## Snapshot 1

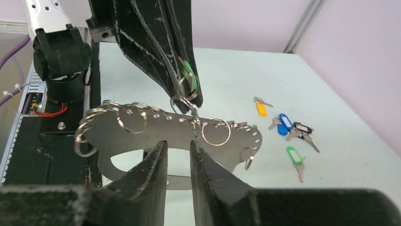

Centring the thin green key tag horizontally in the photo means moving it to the left.
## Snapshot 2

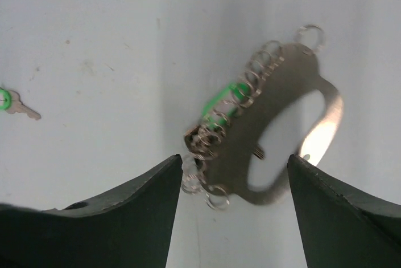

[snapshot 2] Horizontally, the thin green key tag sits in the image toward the left.
